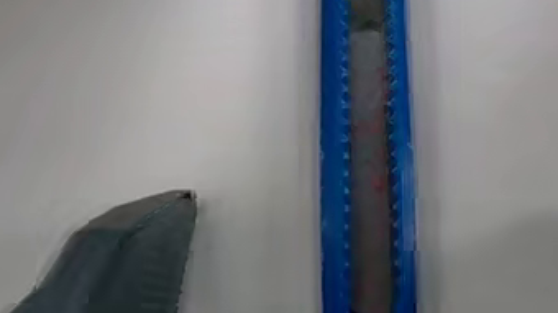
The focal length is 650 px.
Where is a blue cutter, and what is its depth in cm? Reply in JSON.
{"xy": [368, 146], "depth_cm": 10.0}
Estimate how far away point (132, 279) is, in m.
0.076
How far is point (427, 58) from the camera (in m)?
0.108
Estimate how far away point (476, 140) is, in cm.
10.3
